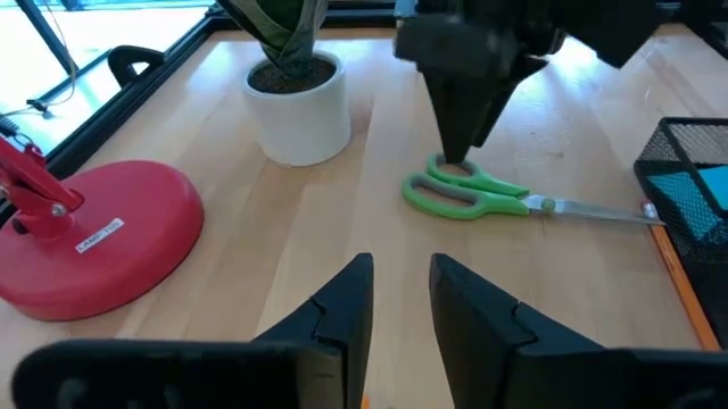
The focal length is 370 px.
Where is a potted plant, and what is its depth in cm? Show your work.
Location: (294, 90)
Opposite edges: (242, 88), (341, 63)
Span in the image = sqrt((341 - 242)^2 + (88 - 63)^2) = 102 px
Real span: about 9.1 cm
Distance = focal length * real span / span in the image = 370 * 9.1 / 102 = 33.0 cm
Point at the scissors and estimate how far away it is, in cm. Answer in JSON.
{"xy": [491, 194], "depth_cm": 30.2}
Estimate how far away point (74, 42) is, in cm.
259.9
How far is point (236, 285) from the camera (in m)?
0.268
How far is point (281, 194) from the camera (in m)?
0.331
